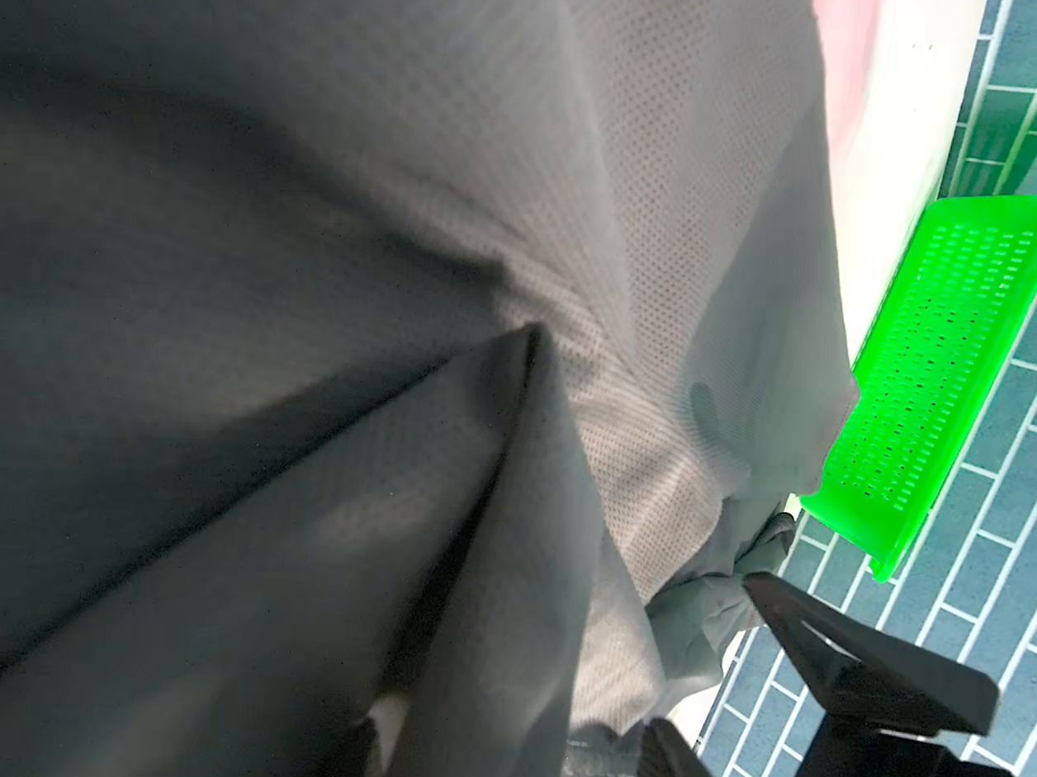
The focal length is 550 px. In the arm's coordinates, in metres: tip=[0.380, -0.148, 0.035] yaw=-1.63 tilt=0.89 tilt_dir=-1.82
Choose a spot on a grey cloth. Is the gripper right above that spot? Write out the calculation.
Grey cloth: at (178, 162)
Spot straight below the gripper: (433, 678)
Gap right in the picture: about -0.016 m
Gap up in the picture: about 0.085 m
Picture right, in the arm's axes = (cos(yaw), sin(yaw)) = (cos(-1.63), sin(-1.63)) = (-0.059, -0.998)
Picture up, in the arm's axes = (-sin(yaw), cos(yaw)) = (0.998, -0.059)
Move = gap right * picture right + gap up * picture up = -0.016 * (-0.059, -0.998) + 0.085 * (0.998, -0.059) = (0.086, 0.011) m
Target = tip + move = (0.380, -0.148) + (0.086, 0.011) = (0.466, -0.137) m
Length of the move = sqrt(0.086^2 + 0.011^2) = 0.087 m
Lined up (within 0.02 m)? 0.087 >= 0.02, so no
